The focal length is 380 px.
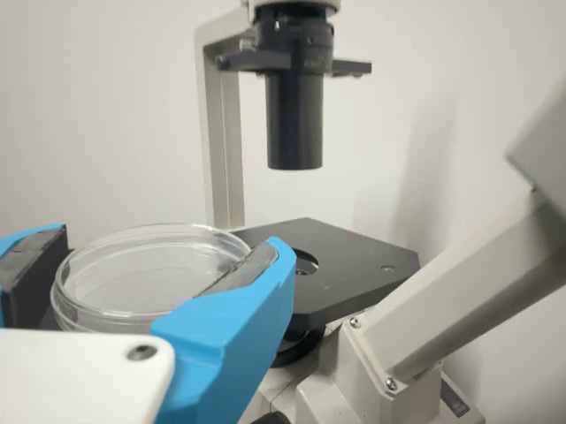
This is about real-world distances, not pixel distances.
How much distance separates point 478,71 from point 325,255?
0.216 meters

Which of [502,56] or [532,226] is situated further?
[502,56]

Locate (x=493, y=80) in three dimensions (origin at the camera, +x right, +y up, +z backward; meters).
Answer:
(0.185, 0.115, -0.344)

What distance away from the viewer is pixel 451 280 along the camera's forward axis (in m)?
0.190

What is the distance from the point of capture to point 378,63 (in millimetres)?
435

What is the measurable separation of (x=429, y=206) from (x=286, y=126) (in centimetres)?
20.4

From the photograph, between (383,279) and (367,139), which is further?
(367,139)

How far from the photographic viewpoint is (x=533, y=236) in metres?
0.156

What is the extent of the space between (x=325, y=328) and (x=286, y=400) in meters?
0.070

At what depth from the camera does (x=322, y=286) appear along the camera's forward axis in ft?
0.918

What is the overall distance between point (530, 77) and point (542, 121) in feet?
0.860

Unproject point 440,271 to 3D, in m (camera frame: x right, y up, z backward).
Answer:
(0.079, -0.031, -0.196)

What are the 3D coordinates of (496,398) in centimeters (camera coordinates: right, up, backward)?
(19.6, -17.3, -35.8)

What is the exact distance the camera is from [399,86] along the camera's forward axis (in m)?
0.419

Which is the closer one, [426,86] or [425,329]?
[425,329]

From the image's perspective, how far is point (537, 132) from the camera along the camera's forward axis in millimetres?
112

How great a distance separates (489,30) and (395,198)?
18.4 cm

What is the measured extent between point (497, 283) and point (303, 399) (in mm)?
153

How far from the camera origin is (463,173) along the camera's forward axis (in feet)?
1.241

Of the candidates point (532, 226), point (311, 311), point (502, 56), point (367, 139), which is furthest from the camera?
point (367, 139)

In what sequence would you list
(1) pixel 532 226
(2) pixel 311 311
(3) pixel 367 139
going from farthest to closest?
(3) pixel 367 139 → (2) pixel 311 311 → (1) pixel 532 226

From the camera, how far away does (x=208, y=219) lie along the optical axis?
45.1 centimetres

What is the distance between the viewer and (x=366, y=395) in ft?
0.797
